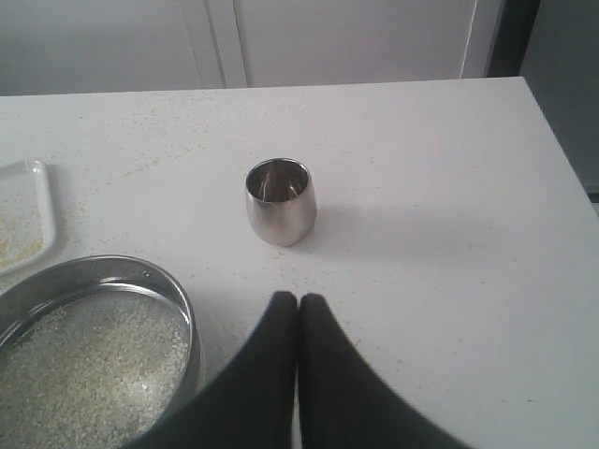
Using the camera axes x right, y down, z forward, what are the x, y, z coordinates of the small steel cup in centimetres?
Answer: (-2.1, -1.8, 50.3)
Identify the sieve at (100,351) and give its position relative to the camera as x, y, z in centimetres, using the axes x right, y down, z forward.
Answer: (-18.3, 13.5, 43.1)
